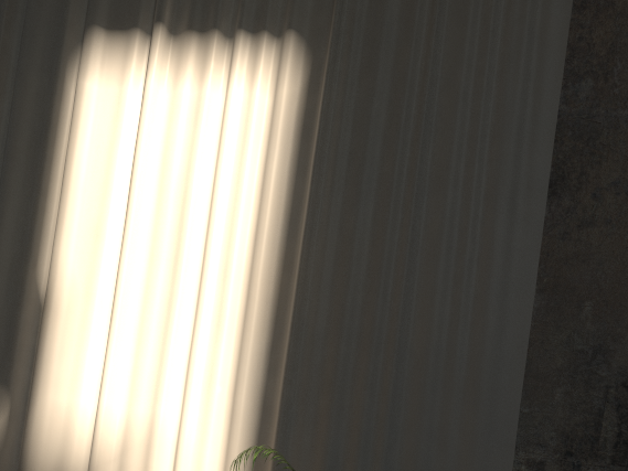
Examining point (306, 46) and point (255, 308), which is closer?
point (255, 308)

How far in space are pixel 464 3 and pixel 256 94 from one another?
1.57 meters

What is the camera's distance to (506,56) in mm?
7033

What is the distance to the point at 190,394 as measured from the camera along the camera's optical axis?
22.7ft

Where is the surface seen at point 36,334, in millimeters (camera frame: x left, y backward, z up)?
(2151, -7395, -755)

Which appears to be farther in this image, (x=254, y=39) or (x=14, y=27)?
(x=14, y=27)

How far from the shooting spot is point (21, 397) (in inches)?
287

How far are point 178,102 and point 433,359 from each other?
2.73m

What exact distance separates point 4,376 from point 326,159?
9.65 ft

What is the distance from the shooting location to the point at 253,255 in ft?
23.3

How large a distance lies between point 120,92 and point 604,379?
412 cm

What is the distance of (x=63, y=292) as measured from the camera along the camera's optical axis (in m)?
7.34

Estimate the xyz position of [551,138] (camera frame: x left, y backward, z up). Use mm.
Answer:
(-1582, -6854, 628)

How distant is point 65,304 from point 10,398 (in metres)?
0.84

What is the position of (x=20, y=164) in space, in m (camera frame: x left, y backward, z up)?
(2.31, -7.67, 0.56)

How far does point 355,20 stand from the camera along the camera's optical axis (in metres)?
7.33

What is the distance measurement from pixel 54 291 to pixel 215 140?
1.67 m

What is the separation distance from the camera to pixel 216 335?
701 centimetres

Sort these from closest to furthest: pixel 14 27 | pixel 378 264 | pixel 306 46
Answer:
pixel 378 264
pixel 306 46
pixel 14 27

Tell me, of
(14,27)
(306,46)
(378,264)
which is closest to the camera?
(378,264)

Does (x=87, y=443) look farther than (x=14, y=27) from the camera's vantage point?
No

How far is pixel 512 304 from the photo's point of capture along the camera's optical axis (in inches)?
262

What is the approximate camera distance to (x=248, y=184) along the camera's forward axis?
285 inches
